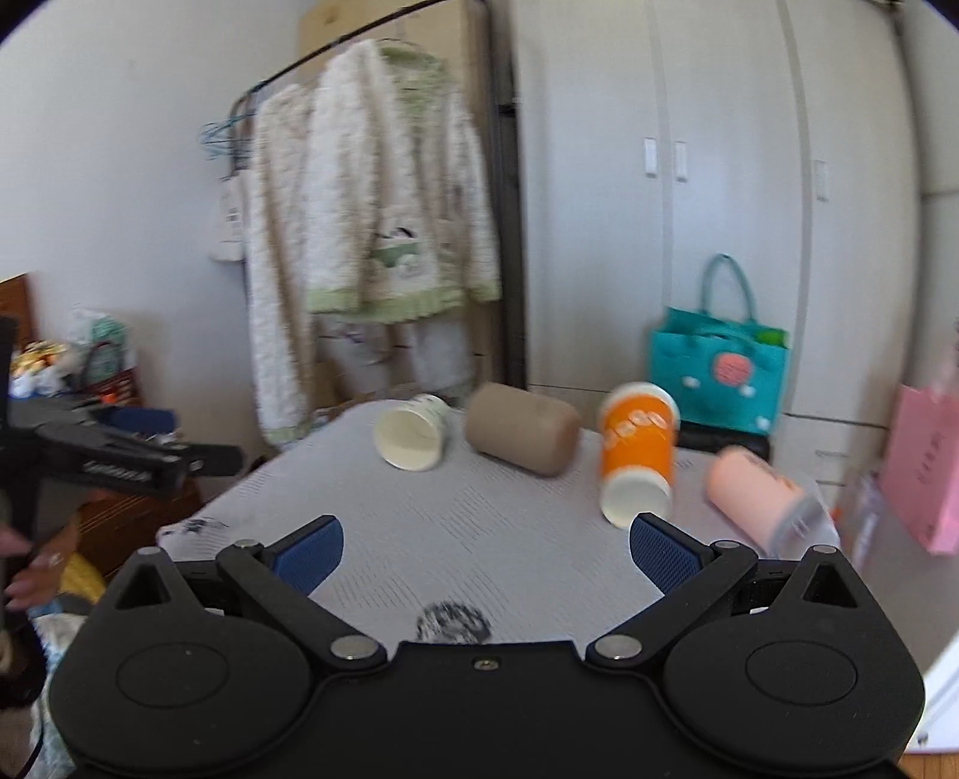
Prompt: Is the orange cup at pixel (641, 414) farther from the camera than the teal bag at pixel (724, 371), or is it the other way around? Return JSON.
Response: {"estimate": "teal bag"}

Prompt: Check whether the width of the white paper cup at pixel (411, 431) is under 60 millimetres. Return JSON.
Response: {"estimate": false}

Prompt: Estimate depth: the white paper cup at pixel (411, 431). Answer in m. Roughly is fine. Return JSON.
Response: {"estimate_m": 0.46}

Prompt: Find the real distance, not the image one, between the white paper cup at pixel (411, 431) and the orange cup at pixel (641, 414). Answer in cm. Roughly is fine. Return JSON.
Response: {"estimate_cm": 23}

